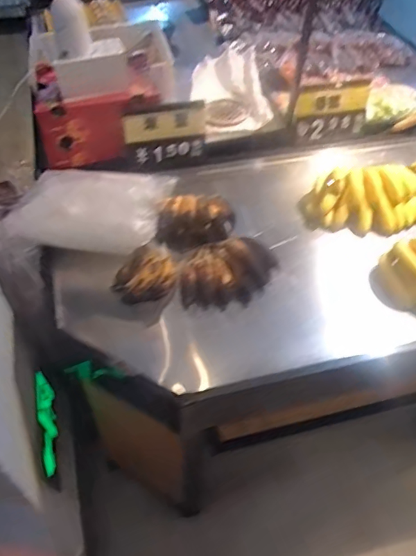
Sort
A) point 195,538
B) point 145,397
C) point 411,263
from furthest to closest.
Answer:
point 195,538
point 411,263
point 145,397

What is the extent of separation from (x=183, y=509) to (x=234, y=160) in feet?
3.186

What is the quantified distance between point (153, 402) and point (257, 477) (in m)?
0.754

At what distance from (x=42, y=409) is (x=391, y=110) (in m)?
1.224

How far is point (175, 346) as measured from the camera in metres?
0.956

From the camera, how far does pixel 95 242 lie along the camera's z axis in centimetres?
101.5

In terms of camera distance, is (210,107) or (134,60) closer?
(134,60)

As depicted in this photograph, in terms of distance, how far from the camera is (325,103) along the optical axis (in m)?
1.230

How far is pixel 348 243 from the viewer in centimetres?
112.4

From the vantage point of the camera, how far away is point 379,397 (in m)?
1.016

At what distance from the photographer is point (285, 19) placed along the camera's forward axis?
64.23 inches

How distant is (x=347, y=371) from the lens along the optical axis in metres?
0.884

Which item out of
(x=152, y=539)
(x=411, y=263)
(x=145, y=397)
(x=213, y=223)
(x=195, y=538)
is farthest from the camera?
(x=195, y=538)

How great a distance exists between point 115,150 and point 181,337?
520mm

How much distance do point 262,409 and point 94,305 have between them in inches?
16.47

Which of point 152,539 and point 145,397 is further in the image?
point 152,539

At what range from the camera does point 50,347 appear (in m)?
1.291

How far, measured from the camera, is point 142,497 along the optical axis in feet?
4.214

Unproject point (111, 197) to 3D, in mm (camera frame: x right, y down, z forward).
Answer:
(-208, -174, 1018)

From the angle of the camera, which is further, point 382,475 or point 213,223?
point 382,475

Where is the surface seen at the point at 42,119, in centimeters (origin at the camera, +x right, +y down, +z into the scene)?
(-37.5, -35.8, 107.7)

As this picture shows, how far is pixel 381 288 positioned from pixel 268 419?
37.4cm

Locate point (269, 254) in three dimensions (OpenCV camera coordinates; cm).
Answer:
(13.1, -4.9, 101.4)
